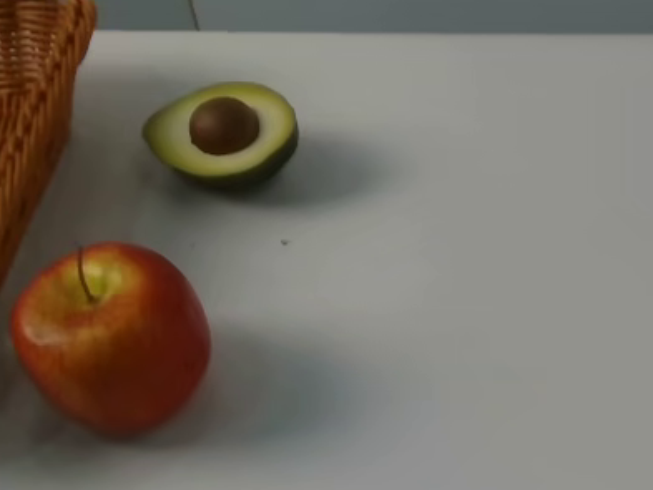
As the camera sees it, how much left or right, up or down, and forward or back does the red apple at pixel (113, 339) need to travel to get to the avocado at pixel (221, 133)?
A: 1.9 centimeters to the right, 11.4 centimeters up and 12.1 centimeters forward
B: 1.9 centimeters to the right, 11.4 centimeters down and 12.1 centimeters forward

A: 1.9 centimeters to the right, 11.4 centimeters up and 12.1 centimeters forward

Is the avocado narrower than 4 centimeters or not?
A: No
B: Yes

A: No

